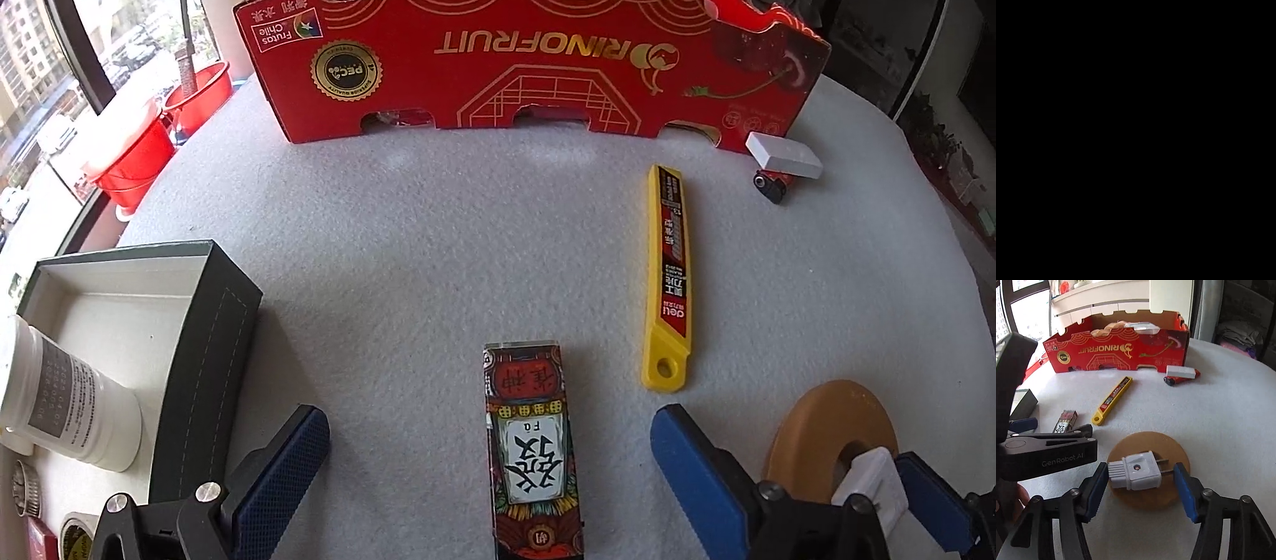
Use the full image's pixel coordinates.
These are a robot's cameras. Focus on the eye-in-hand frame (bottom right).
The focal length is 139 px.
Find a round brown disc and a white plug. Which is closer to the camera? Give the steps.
Round brown disc: pixel (1161, 455), depth ~ 13.4 cm
White plug: pixel (1136, 473), depth ~ 10.7 cm
Compare the depths: 10.7 < 13.4
Closer: white plug
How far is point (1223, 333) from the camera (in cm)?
62.9
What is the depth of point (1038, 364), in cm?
93.4
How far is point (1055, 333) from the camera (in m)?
0.22
